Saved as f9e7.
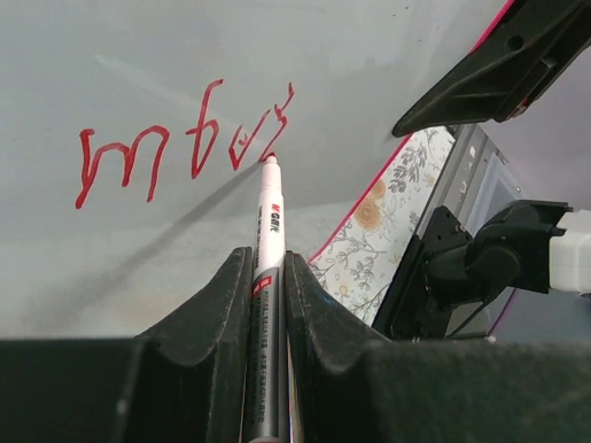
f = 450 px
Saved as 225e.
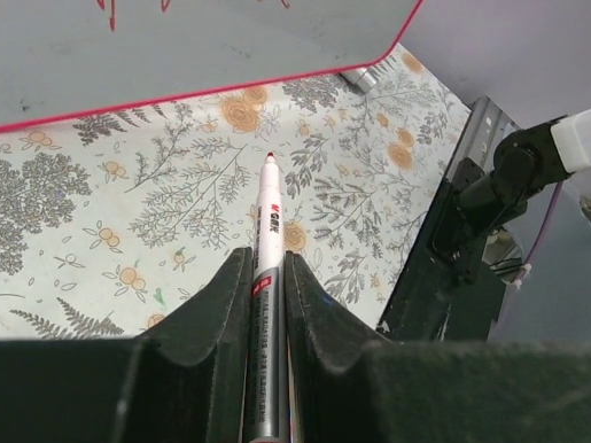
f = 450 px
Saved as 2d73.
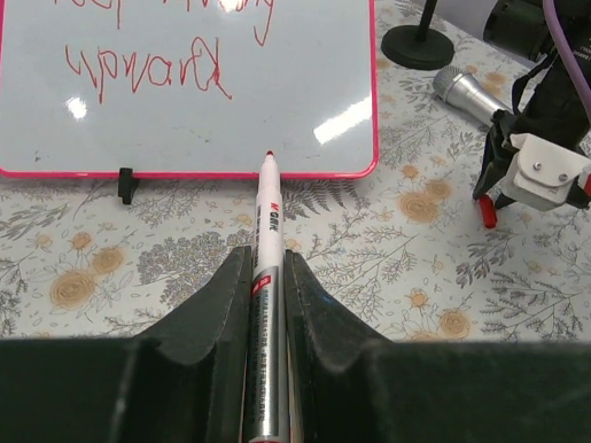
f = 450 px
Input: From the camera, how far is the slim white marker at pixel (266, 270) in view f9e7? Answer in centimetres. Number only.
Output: 12.7
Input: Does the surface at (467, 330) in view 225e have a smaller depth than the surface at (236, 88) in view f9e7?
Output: nope
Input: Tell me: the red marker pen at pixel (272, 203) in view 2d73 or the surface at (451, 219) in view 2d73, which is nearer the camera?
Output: red marker pen at pixel (272, 203) in view 2d73
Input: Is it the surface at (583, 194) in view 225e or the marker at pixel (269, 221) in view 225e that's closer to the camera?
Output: marker at pixel (269, 221) in view 225e
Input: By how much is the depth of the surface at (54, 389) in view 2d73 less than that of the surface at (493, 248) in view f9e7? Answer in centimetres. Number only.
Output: 37.9
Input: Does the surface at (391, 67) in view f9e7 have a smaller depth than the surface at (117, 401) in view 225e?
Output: nope
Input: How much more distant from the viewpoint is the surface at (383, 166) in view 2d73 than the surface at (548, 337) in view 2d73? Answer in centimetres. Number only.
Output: 12.6
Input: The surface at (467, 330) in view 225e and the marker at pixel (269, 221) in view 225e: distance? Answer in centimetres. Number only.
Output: 40.5
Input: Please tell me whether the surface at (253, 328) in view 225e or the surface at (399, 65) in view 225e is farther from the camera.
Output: surface at (399, 65) in view 225e
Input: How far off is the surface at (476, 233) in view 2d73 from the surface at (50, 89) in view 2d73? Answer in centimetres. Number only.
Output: 48.6
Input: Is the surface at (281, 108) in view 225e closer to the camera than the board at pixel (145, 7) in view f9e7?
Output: nope
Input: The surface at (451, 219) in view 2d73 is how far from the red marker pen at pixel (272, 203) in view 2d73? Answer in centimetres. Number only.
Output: 38.7
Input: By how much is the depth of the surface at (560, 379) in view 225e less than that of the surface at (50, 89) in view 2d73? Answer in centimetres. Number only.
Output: 43.6
